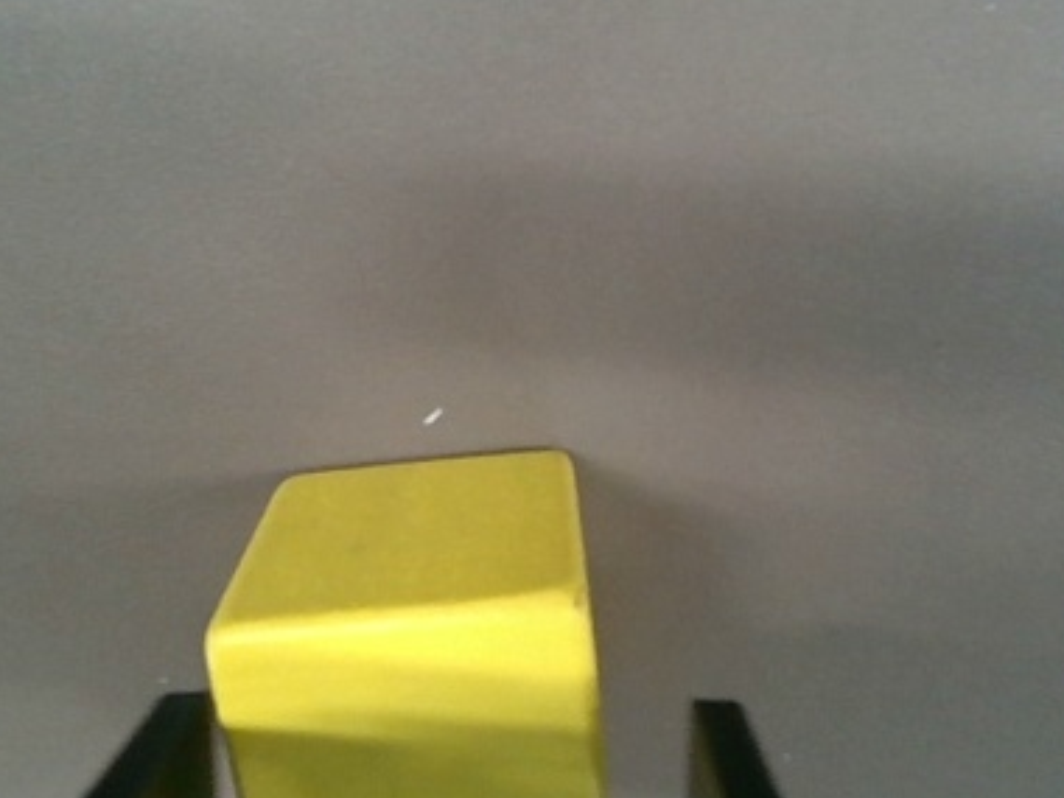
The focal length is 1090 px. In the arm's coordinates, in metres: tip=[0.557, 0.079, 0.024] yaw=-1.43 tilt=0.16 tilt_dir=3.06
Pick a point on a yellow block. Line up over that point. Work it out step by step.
Yellow block: pixel (415, 687)
Going straight down, the gripper lands at: (459, 748)
Gap right in the picture ≈ -0.004 m
Gap up in the picture ≈ 0.023 m
Picture right, in the arm's axes = (cos(yaw), sin(yaw)) = (cos(-1.43), sin(-1.43)) = (0.140, -0.990)
Picture up, in the arm's axes = (-sin(yaw), cos(yaw)) = (0.990, 0.140)
Move = gap right × picture right + gap up × picture up = -0.004 × (0.140, -0.990) + 0.023 × (0.990, 0.140) = (0.022, 0.007) m
New position = tip + move = (0.557, 0.079) + (0.022, 0.007) = (0.579, 0.086) m
Length of the move = √(0.022² + 0.007²) = 0.023 m
Lined up to begin with (within 0.02 m)? 0.023 ≥ 0.02, so no
